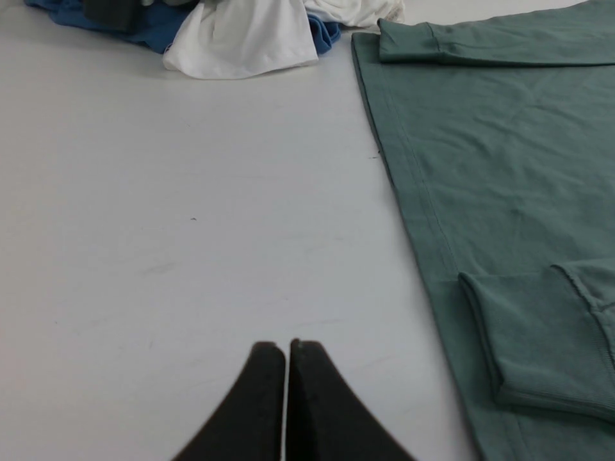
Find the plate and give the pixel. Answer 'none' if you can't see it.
none
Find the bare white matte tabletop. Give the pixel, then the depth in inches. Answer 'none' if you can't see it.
(88, 223), 14.2 inches
